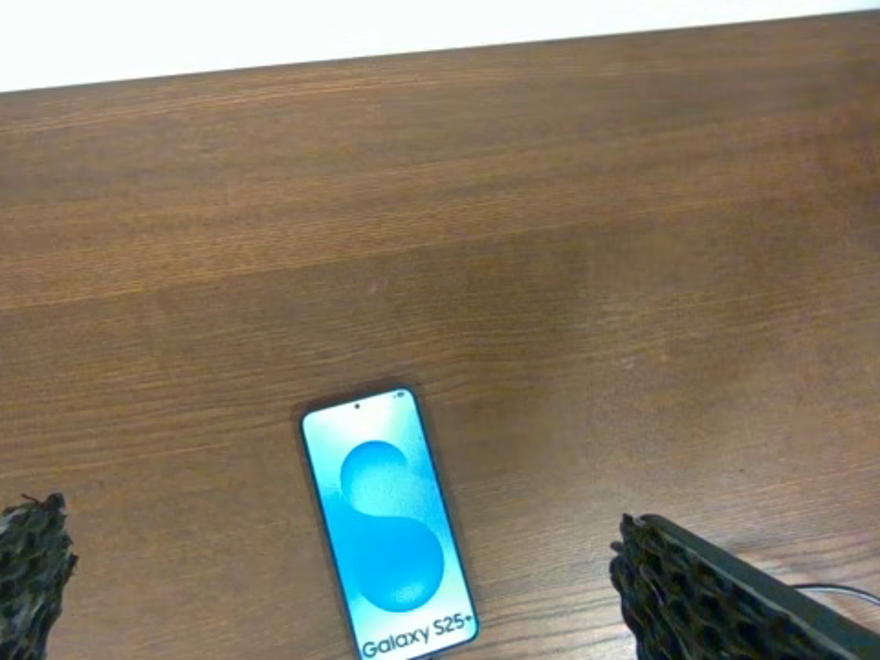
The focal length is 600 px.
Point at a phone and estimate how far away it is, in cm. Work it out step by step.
Pixel: (382, 505)
Opposite edges: (331, 543), (446, 511)
Span in pixels = √((446 - 331)² + (543 - 511)²) = 119 px
True span ≈ 7.3 cm
Depth = focal length · true span / span in pixels = 600 · 7.3 / 119 = 36.8 cm
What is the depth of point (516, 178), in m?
0.426
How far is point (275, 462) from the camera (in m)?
0.371
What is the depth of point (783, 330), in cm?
43.0
